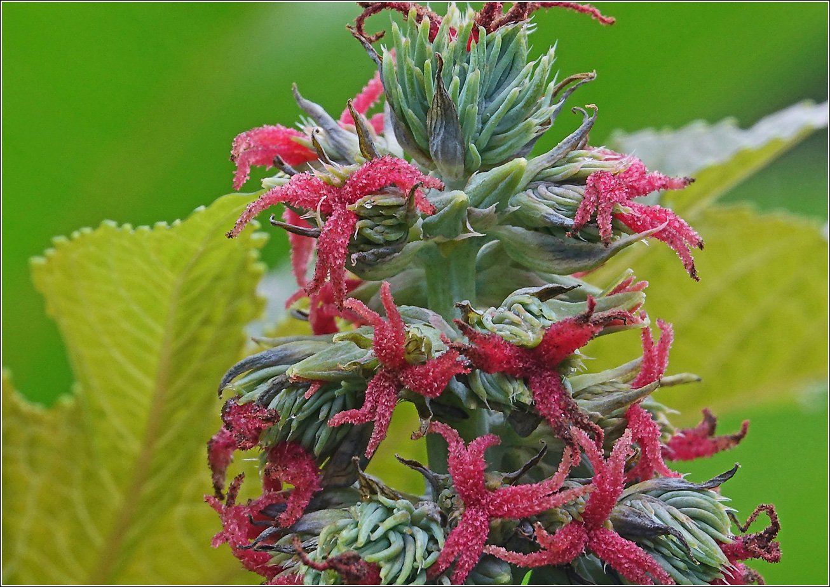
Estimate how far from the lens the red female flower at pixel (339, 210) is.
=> 9.5 centimeters
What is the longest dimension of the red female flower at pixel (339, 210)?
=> 1.6 centimeters
